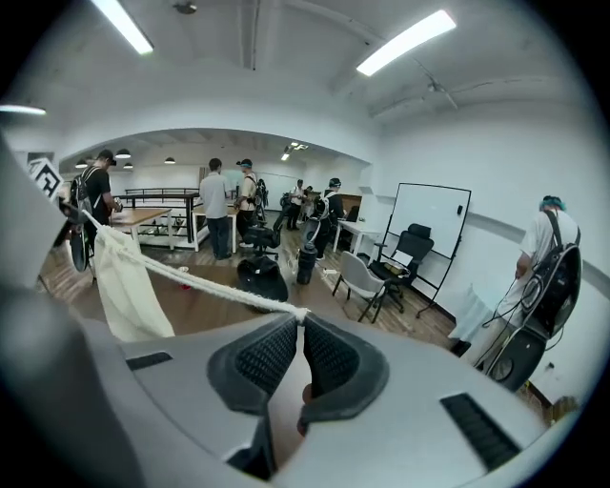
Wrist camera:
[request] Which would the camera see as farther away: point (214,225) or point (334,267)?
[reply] point (334,267)
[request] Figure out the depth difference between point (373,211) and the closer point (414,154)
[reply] 106 cm
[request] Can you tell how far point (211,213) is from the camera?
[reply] 191 cm
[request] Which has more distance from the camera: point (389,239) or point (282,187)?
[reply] point (282,187)
